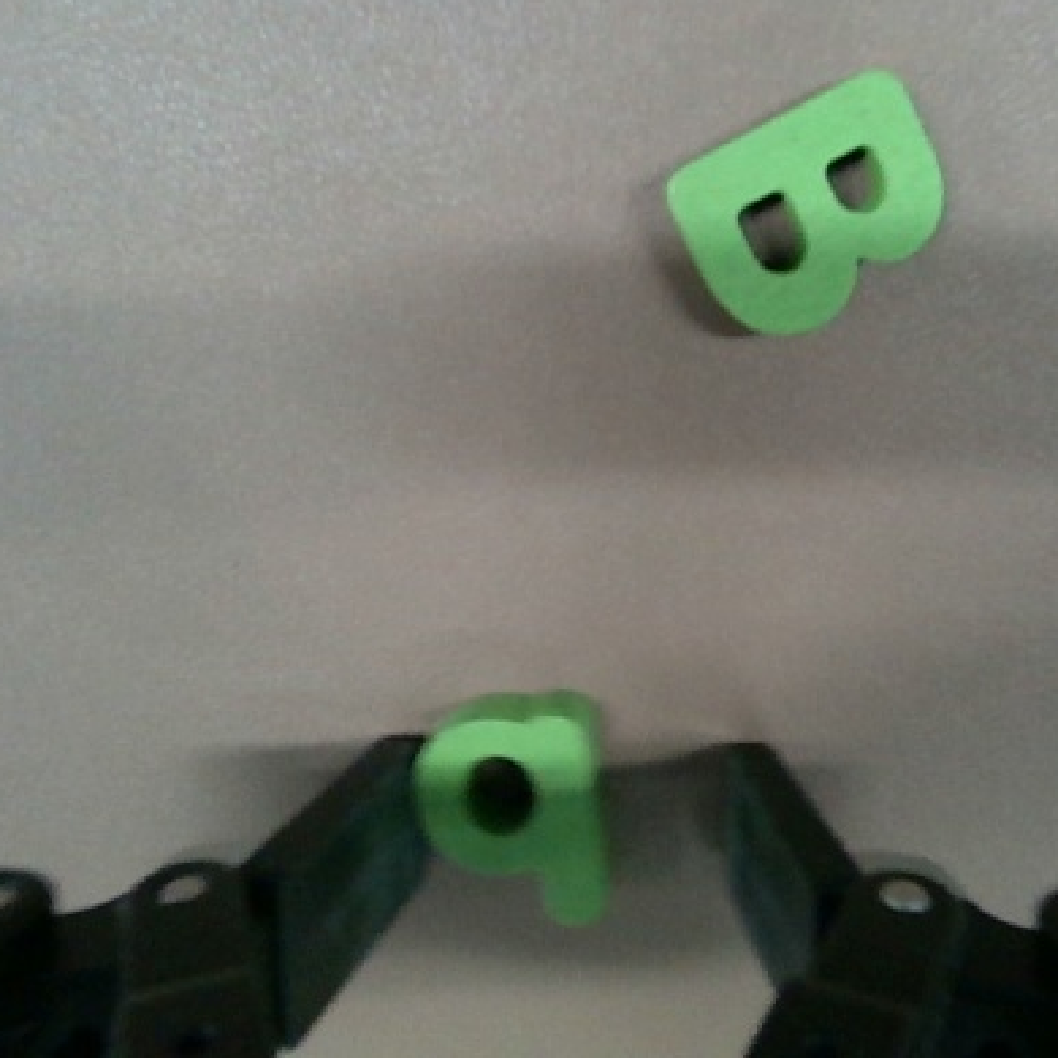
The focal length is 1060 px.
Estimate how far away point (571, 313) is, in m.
0.137
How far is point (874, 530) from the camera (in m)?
0.144
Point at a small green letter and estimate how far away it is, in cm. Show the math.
Location: (508, 801)
Edge pixels: (423, 817), (599, 806)
Size in pixels = √((599 - 423)² + (817 - 806)²) = 176 px
Real size ≈ 2.4 cm
Distance = focal length · real size / size in pixels = 1060 · 2.4 / 176 = 14.5 cm
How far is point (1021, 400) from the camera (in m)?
0.141
